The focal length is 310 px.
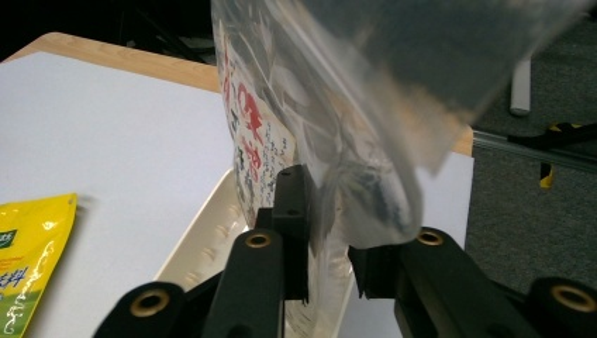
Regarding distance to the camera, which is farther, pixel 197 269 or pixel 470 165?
pixel 470 165

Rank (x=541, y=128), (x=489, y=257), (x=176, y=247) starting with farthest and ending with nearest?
(x=541, y=128) → (x=489, y=257) → (x=176, y=247)

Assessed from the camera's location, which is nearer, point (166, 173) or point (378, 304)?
point (378, 304)

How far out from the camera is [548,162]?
114.0 cm

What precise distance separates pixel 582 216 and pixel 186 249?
1292 mm

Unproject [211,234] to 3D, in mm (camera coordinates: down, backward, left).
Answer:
(62, -290, 82)

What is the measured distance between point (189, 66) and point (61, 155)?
227 millimetres

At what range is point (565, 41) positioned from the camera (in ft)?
5.107

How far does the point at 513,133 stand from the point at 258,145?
1.417 m

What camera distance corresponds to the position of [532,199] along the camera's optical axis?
1.060 metres

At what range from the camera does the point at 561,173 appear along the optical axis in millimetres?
1113

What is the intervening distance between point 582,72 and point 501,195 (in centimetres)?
87.7

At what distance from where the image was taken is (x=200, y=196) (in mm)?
342

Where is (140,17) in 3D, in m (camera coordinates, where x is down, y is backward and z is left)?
(-0.706, -1.417, 0.736)

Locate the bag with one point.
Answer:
(317,141)

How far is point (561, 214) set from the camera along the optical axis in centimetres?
102.1

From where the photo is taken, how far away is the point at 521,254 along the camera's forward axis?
950mm

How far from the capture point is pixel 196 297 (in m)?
0.063
